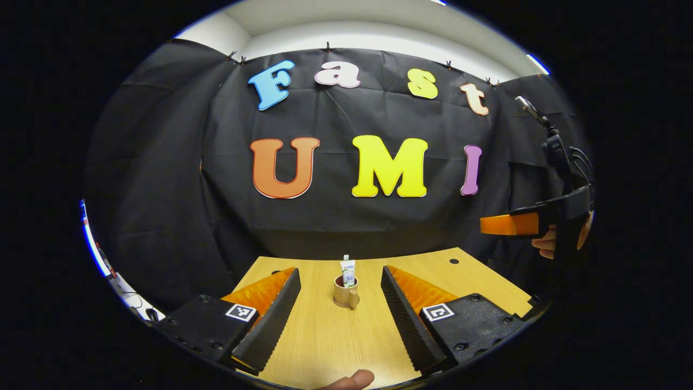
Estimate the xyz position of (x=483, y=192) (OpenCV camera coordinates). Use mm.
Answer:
(933, -40, 896)

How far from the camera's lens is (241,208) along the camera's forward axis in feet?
2.547

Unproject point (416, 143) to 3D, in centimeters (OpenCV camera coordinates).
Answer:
(37.9, -32.7, 83.5)

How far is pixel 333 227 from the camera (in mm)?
823

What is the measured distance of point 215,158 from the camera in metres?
0.733

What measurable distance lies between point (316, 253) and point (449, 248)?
31.88 inches

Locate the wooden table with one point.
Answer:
[325,346]

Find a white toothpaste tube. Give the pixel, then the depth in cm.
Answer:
(348, 272), 49.7 cm

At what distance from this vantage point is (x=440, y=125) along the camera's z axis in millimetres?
854

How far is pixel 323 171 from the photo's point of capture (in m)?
0.815

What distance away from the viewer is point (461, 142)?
2.786 feet

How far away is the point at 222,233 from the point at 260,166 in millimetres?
489

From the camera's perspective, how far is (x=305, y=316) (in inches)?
15.58

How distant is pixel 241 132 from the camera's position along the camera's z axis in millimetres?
770

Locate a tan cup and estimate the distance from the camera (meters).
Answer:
(344, 297), 0.478 meters

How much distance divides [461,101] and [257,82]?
142.0 centimetres

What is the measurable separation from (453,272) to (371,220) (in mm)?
534
